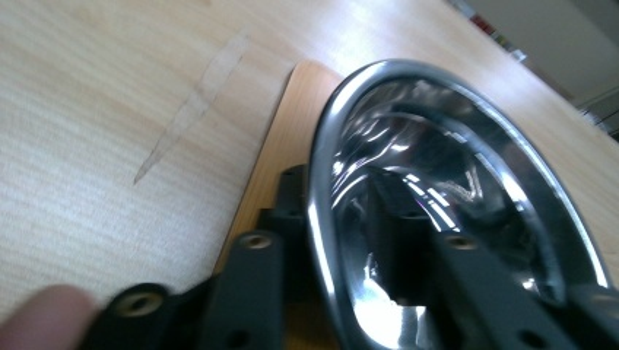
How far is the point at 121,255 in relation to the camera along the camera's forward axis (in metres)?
0.093

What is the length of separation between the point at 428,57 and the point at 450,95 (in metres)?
0.122

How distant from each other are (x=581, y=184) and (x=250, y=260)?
0.333 m

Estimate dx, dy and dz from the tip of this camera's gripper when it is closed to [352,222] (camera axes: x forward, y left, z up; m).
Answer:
(0.004, -0.006, -0.010)

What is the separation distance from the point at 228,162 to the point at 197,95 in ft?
0.103

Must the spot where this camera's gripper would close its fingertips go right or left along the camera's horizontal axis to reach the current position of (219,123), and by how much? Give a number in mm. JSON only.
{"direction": "left", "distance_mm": 46}

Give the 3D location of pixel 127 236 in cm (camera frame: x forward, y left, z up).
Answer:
(9.6, 5.5, -1.9)

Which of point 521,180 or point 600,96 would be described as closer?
point 521,180

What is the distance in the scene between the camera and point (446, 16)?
28.3 cm

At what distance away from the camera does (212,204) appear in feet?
0.367

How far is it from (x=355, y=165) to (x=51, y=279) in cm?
10.2

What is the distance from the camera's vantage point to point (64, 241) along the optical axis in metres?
0.088

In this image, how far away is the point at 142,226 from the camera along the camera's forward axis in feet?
0.323

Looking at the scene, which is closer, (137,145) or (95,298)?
(95,298)

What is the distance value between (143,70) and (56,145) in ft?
0.137

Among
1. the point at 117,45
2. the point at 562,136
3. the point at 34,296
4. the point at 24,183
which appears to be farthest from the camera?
the point at 562,136

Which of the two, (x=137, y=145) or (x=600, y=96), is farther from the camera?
(x=600, y=96)

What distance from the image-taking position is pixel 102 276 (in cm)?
8.9

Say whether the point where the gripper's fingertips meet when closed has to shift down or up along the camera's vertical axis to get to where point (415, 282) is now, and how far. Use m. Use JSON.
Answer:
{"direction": "down", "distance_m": 0.020}

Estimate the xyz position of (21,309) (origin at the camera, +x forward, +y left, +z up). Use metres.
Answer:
(0.064, 0.059, -0.027)

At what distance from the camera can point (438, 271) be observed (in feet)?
0.228

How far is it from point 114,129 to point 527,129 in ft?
0.996

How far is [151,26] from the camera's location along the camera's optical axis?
0.130 metres

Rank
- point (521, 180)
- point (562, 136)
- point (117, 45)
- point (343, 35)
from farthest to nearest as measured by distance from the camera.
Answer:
point (562, 136) → point (343, 35) → point (521, 180) → point (117, 45)

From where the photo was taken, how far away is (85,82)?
0.108 meters

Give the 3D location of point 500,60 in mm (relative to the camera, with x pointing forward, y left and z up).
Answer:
(303, -184, 111)

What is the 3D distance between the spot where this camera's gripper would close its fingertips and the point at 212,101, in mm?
64
